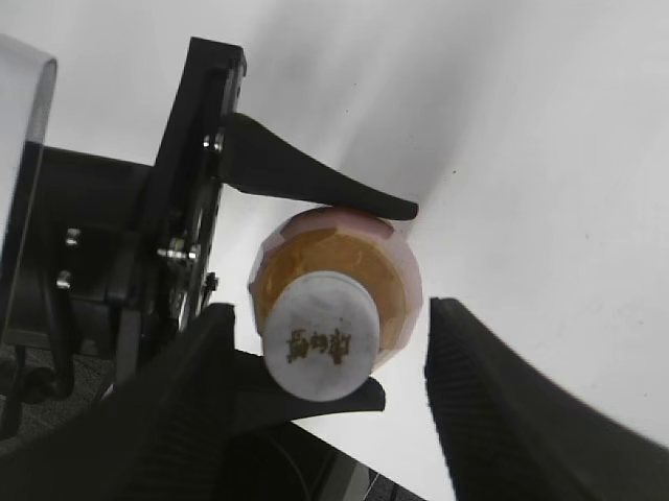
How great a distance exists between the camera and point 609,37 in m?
0.32

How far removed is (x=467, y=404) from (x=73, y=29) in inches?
14.21

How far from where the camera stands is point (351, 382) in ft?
0.42

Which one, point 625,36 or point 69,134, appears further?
point 69,134

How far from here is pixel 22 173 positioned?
0.10 metres

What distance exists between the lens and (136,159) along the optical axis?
0.35 metres

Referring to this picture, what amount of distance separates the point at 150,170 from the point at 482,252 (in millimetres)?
236

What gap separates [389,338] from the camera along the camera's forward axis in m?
0.17

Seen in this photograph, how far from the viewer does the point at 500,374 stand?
0.279 ft

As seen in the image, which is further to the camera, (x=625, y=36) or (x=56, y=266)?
(x=625, y=36)

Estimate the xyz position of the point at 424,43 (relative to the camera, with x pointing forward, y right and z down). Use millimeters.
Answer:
(326, 56, -119)

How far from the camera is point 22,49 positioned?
10.6 centimetres

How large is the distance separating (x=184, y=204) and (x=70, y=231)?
0.121 feet

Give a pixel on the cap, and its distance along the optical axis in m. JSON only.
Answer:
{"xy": [319, 336], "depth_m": 0.127}

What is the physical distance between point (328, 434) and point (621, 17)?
333mm

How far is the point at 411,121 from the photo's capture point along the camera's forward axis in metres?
0.33

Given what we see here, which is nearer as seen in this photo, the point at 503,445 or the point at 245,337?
the point at 503,445

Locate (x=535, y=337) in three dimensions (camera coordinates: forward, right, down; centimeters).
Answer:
(34.5, 13.3, 7.1)
